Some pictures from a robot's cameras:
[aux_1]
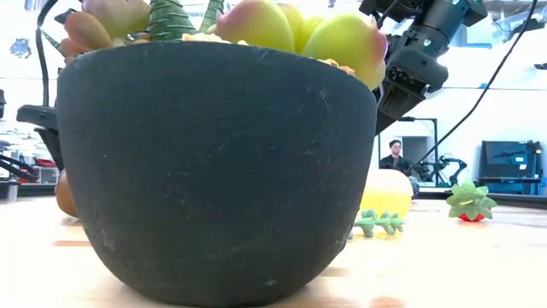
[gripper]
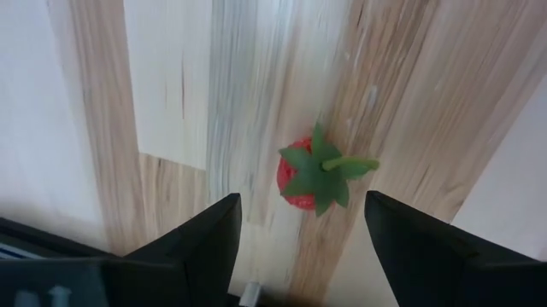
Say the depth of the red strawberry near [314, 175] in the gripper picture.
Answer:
around 0.112 meters
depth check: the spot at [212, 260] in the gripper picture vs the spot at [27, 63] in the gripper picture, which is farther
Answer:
the spot at [27, 63] in the gripper picture
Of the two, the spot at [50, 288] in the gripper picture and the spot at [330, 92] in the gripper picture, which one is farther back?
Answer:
the spot at [330, 92] in the gripper picture
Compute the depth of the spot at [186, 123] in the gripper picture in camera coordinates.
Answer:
around 0.148 meters
